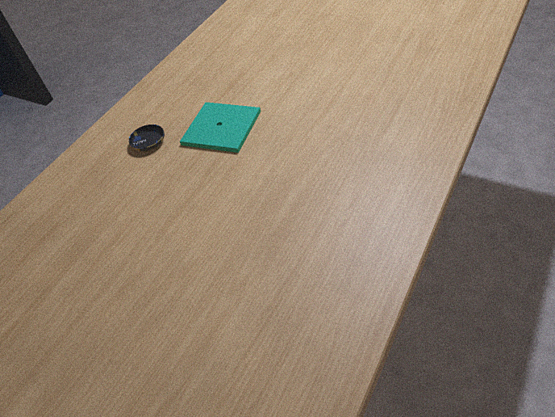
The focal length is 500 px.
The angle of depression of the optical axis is 48 degrees.
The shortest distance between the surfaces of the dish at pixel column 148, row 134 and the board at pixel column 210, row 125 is 1.1 inches.
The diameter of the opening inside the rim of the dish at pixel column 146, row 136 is 2.1 inches.
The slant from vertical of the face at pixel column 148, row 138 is 90 degrees.
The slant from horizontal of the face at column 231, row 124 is 0 degrees.
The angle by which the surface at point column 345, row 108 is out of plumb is 90 degrees.
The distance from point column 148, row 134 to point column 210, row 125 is 4.0 inches.
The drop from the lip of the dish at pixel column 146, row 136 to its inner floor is 0.4 inches.
